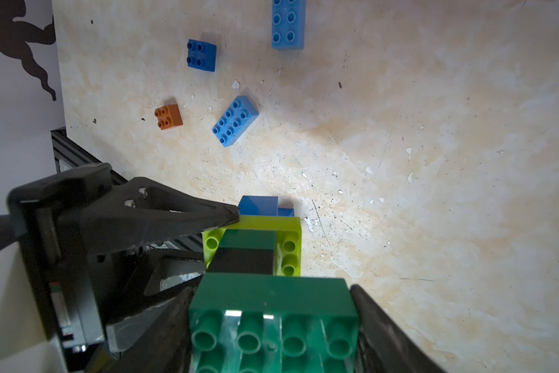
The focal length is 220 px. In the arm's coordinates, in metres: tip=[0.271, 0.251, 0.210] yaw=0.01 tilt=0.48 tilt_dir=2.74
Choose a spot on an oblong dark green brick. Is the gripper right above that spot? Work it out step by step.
Oblong dark green brick: pixel (273, 324)
Where the gripper would land: (271, 299)
Offset right in the picture ≈ 0.007 m
Offset up in the picture ≈ 0.002 m
Picture right, in the arm's axes = (cos(yaw), sin(yaw)) = (cos(0.01), sin(0.01)) = (1.000, 0.010)
Picture up, in the arm's axes = (-sin(yaw), cos(yaw)) = (-0.010, 1.000)
Move = offset right × picture right + offset up × picture up = 0.007 × (1.000, 0.010) + 0.002 × (-0.010, 1.000) = (0.007, 0.002) m
New position = tip + move = (0.271, 0.251) + (0.007, 0.002) = (0.278, 0.253) m
Length of the move = √(0.007² + 0.002²) = 0.007 m
Lined up (within 0.02 m)? 0.007 < 0.02, so yes
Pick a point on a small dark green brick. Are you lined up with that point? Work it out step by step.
Small dark green brick: pixel (249, 239)
Where the gripper would land: (271, 299)
Offset right in the picture ≈ -0.028 m
Offset up in the picture ≈ 0.005 m
Picture right, in the arm's axes = (cos(yaw), sin(yaw)) = (cos(0.01), sin(0.01)) = (1.000, 0.010)
Picture up, in the arm's axes = (-sin(yaw), cos(yaw)) = (-0.010, 1.000)
Move = offset right × picture right + offset up × picture up = -0.028 × (1.000, 0.010) + 0.005 × (-0.010, 1.000) = (-0.028, 0.005) m
New position = tip + move = (0.271, 0.251) + (-0.028, 0.005) = (0.243, 0.256) m
Length of the move = √((-0.028)² + 0.005²) = 0.028 m
Lined up (within 0.02 m)? 0.028 ≥ 0.02, so no
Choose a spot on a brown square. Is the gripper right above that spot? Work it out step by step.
Brown square: pixel (168, 116)
Where the gripper would land: (271, 299)
Offset right in the picture ≈ -0.262 m
Offset up in the picture ≈ 0.065 m
Picture right, in the arm's axes = (cos(yaw), sin(yaw)) = (cos(0.01), sin(0.01)) = (1.000, 0.010)
Picture up, in the arm's axes = (-sin(yaw), cos(yaw)) = (-0.010, 1.000)
Move = offset right × picture right + offset up × picture up = -0.262 × (1.000, 0.010) + 0.065 × (-0.010, 1.000) = (-0.263, 0.062) m
New position = tip + move = (0.271, 0.251) + (-0.263, 0.062) = (0.008, 0.313) m
Length of the move = √((-0.263)² + 0.062²) = 0.270 m
Lined up (within 0.02 m)? 0.270 ≥ 0.02, so no
